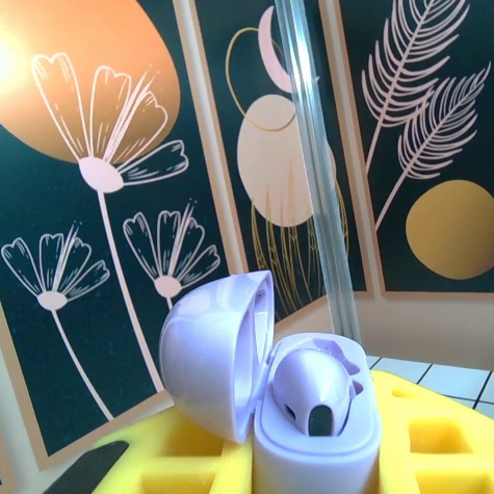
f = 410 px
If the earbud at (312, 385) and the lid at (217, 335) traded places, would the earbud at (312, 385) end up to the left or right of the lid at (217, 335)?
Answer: Left
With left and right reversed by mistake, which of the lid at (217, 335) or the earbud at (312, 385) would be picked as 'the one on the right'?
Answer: The lid
